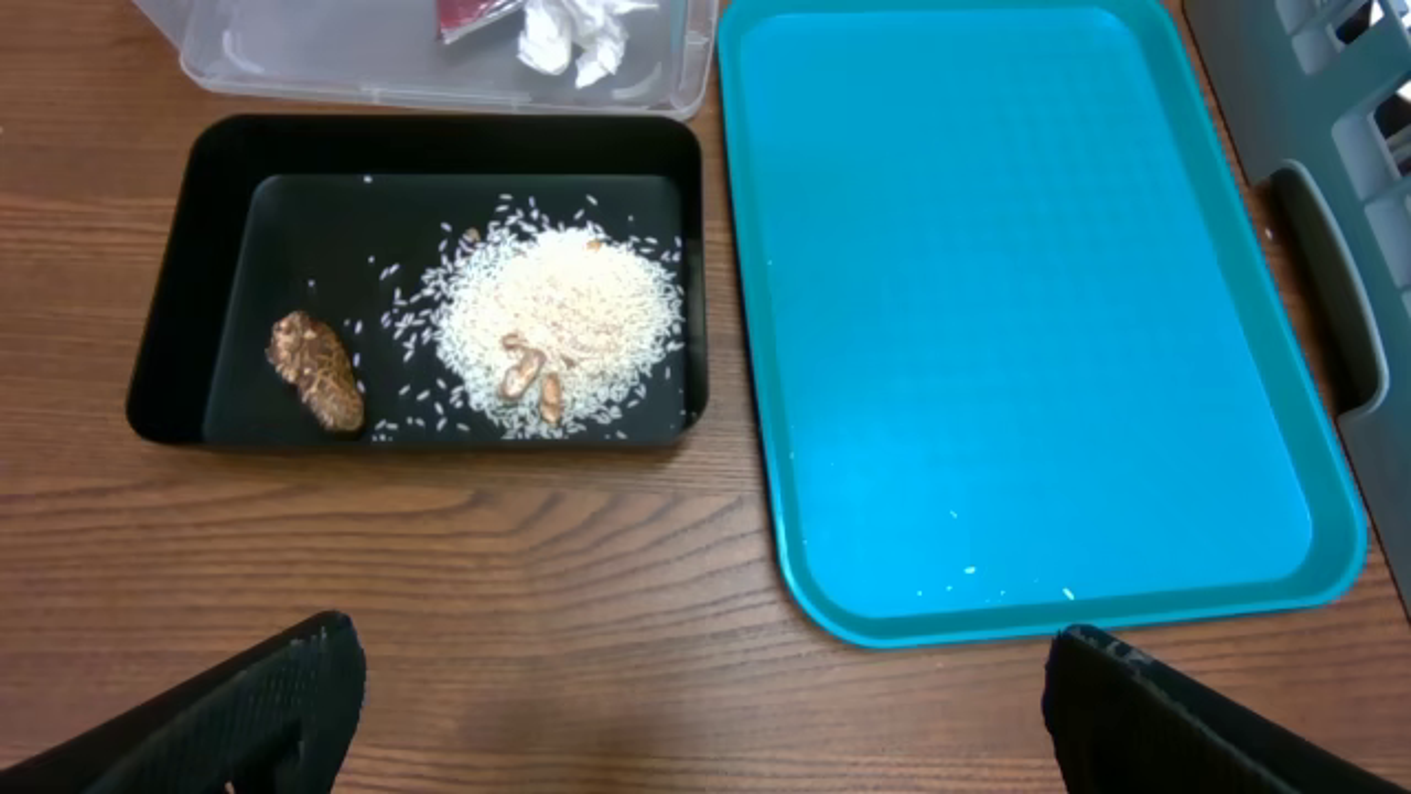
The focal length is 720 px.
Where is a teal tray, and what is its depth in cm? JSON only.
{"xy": [1054, 455], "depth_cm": 38.3}
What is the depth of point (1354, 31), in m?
0.400
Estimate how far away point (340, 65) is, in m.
0.430
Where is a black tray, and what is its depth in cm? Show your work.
Position in the image: (316, 190)
Edges: (417, 117), (417, 446)
Size in the image = 446 - 117 = 329 px
True size ≈ 17.9 cm
Depth = focal length * true size / size in the image = 720 * 17.9 / 329 = 39.2 cm
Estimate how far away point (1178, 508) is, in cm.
37.6
